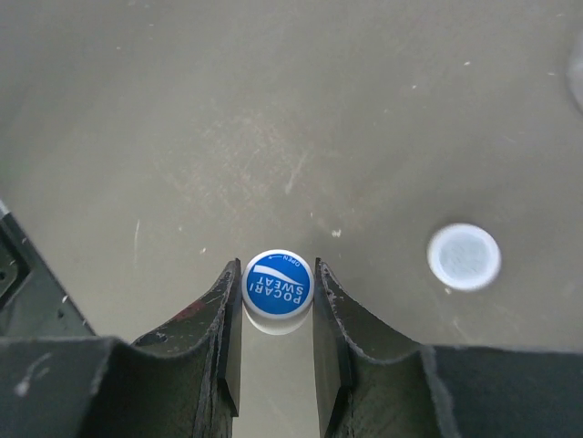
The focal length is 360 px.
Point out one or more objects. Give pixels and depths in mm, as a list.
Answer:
- whitish cap (465, 256): 175 mm
- blue cap (279, 284): 133 mm

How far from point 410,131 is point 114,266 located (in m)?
0.207

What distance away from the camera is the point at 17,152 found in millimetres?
267

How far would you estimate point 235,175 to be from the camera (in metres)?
0.218

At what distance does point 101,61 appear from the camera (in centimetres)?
24.7

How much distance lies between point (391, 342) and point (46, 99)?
0.975 feet

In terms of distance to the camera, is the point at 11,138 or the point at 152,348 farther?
the point at 11,138

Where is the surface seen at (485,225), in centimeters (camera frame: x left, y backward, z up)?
(-9.8, -18.0, -0.2)

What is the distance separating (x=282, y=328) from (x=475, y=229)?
0.356ft

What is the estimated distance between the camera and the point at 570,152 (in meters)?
0.171

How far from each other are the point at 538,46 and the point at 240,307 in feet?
0.630

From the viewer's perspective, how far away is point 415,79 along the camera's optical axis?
0.624ft

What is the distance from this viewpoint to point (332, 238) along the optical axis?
20.1 cm

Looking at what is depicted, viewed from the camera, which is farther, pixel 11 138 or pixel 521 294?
pixel 11 138

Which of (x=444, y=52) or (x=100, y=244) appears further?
(x=100, y=244)

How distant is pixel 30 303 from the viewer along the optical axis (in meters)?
0.259

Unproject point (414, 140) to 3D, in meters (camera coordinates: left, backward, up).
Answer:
(-0.066, -0.190, 0.043)

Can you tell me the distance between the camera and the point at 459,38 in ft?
0.606
